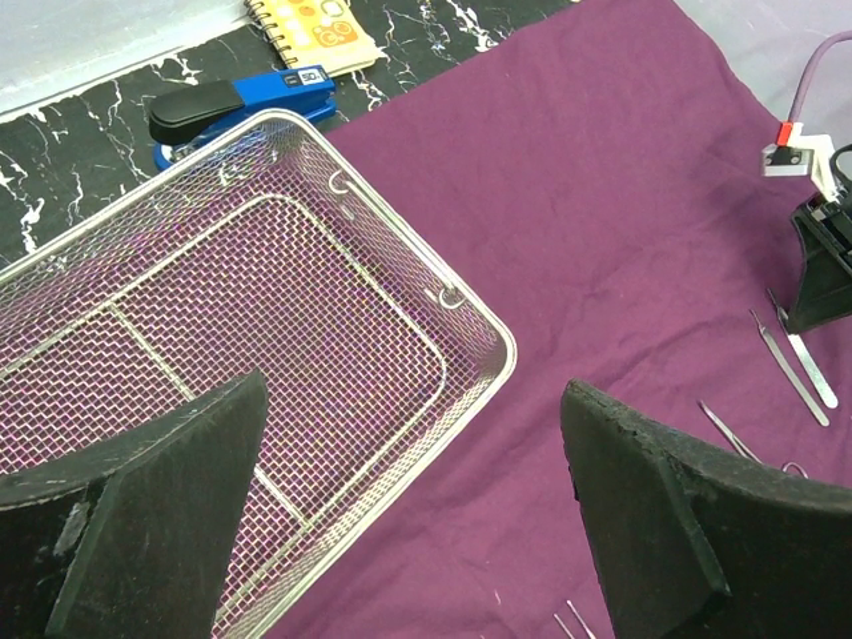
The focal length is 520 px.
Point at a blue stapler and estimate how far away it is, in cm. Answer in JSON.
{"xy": [191, 116], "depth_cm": 35.8}
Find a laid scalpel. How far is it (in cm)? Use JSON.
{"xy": [800, 349], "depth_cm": 49.3}
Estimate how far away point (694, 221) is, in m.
0.507
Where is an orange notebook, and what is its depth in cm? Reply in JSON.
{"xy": [312, 32], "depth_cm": 45.3}
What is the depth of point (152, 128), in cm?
36.0
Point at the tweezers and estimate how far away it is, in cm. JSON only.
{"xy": [770, 342], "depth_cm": 48.9}
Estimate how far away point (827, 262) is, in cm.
44.4
